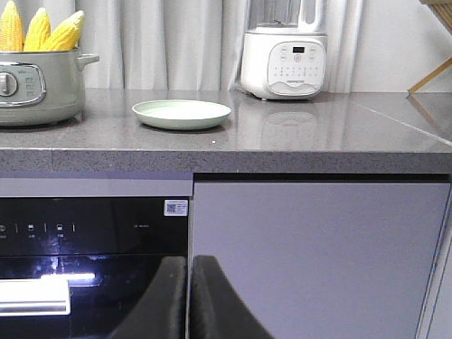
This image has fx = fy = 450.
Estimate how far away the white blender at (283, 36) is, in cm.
113.3
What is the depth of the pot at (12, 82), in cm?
75.6
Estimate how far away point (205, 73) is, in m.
1.299
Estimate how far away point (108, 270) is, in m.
0.799
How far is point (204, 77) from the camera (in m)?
1.301
